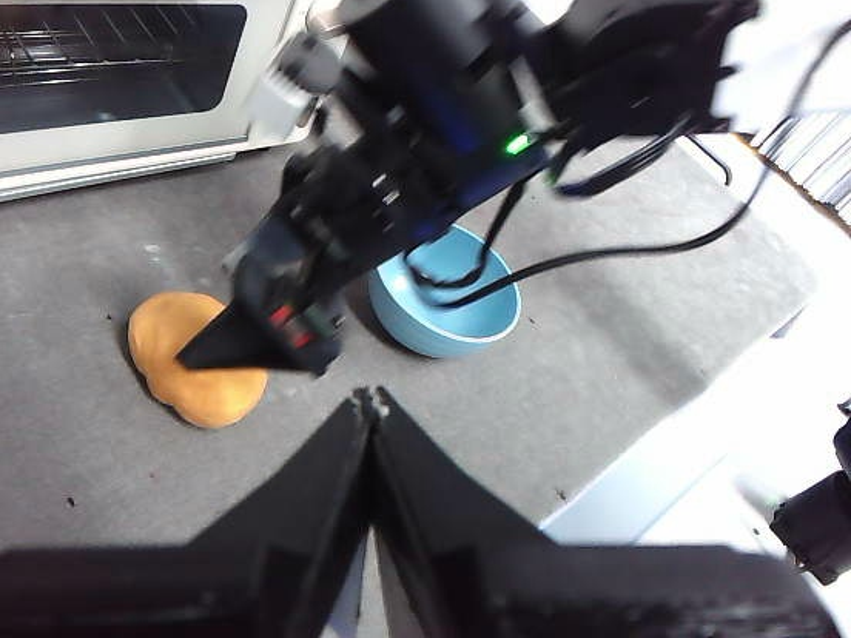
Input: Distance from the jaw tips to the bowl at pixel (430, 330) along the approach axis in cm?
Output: 33.2
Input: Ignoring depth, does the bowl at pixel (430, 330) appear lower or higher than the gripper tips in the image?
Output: higher
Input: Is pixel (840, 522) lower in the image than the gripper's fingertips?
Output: yes
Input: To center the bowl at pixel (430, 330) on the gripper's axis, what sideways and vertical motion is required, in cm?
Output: 4.2 right; 13.8 down
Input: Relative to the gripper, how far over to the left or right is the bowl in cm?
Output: 4.2 right
